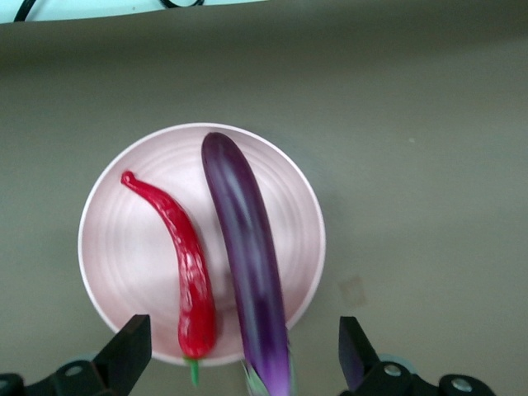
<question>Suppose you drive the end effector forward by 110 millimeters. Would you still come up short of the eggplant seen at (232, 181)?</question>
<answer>no</answer>
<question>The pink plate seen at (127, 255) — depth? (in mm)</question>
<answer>approximately 272 millimeters</answer>
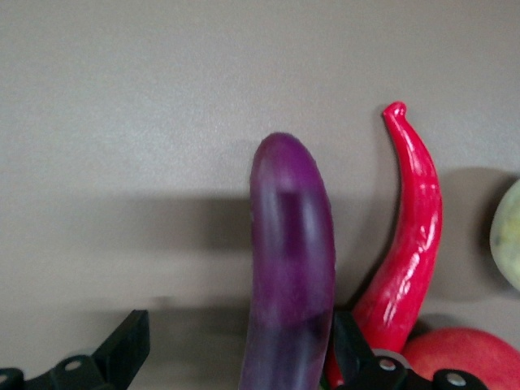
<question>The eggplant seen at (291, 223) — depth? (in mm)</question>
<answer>approximately 138 millimeters</answer>
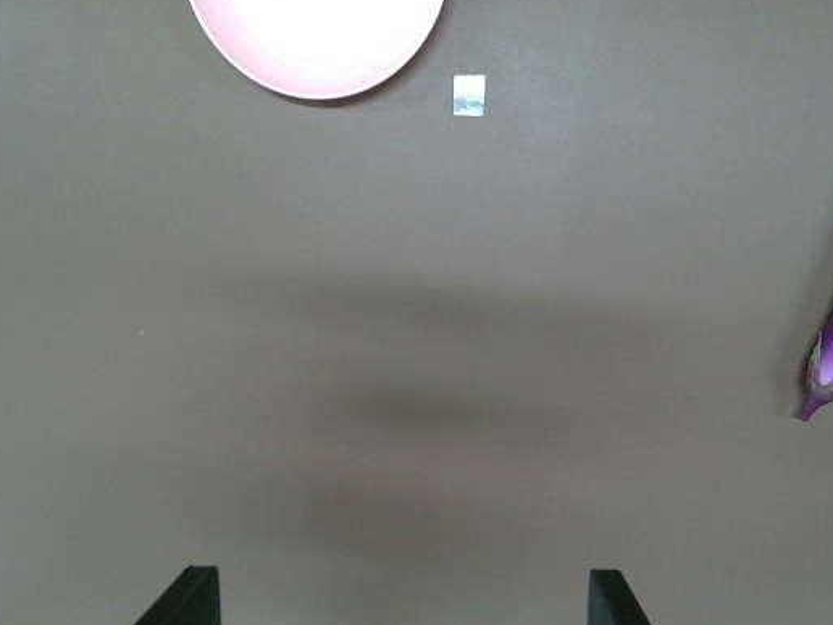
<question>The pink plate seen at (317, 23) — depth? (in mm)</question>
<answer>approximately 477 millimeters</answer>
